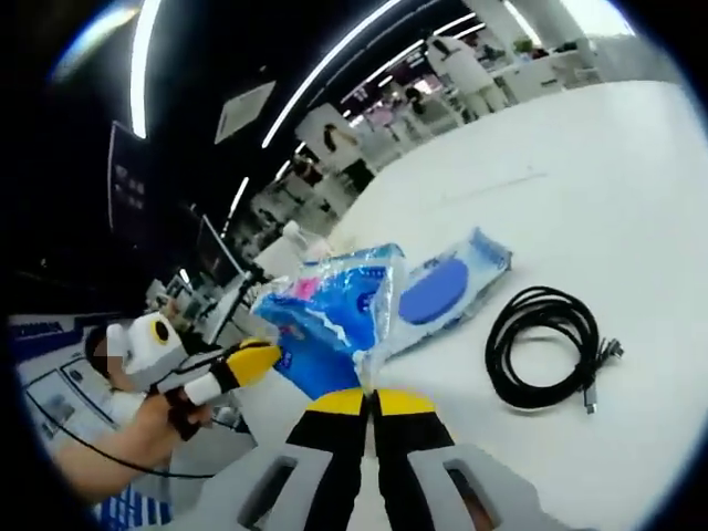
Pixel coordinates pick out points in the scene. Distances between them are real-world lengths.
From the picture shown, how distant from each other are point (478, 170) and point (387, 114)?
10.716 feet

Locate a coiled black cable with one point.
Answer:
[542,349]

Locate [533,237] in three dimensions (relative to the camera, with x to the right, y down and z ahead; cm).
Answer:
(21.1, -4.9, 23.6)

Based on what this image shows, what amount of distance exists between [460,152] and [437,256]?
45.1 centimetres

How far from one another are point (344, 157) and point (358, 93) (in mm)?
1102

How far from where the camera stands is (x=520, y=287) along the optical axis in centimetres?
21.3

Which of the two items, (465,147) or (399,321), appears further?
(465,147)

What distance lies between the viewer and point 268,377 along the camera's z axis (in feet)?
1.515

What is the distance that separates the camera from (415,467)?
46 mm

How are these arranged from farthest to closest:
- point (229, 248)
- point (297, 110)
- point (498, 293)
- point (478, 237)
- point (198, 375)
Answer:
point (297, 110) > point (229, 248) > point (478, 237) > point (498, 293) > point (198, 375)

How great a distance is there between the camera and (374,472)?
0.176m

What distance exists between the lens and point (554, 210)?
0.752ft

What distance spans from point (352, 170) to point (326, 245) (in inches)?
117.06

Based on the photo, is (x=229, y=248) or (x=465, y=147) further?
(x=229, y=248)

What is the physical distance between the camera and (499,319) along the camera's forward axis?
7.79 inches

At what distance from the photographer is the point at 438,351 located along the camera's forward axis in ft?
0.786

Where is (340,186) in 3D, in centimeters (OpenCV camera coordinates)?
(-45.9, -162.5, 399.2)

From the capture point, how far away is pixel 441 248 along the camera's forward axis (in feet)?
1.175
